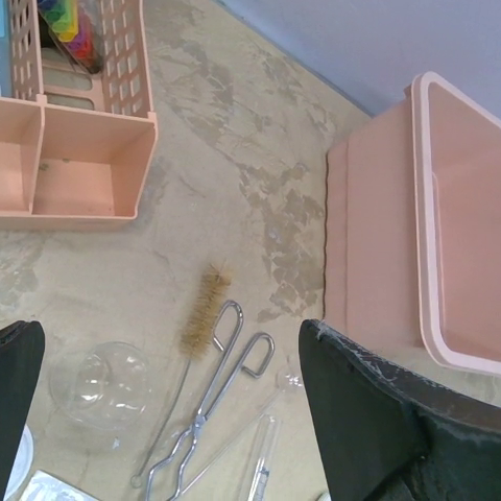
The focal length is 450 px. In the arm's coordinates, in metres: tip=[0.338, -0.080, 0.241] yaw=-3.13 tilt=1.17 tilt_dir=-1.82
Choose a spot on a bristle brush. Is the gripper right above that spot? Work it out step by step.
Bristle brush: at (196, 336)
Where the gripper would land: (23, 356)
Offset right in the picture: about 0.152 m
Offset up in the picture: about 0.023 m
Picture right, in the arm's axes = (cos(yaw), sin(yaw)) = (cos(-3.13), sin(-3.13)) = (-1.000, -0.012)
Picture up, in the arm's axes = (-sin(yaw), cos(yaw)) = (0.012, -1.000)
Move = offset right * picture right + offset up * picture up = 0.152 * (-1.000, -0.012) + 0.023 * (0.012, -1.000) = (-0.152, -0.025) m
New position = tip + move = (0.338, -0.080) + (-0.152, -0.025) = (0.186, -0.105) m
Length of the move = sqrt((-0.152)^2 + (-0.025)^2) = 0.154 m
Lined up (within 0.02 m)? 0.154 >= 0.02, so no
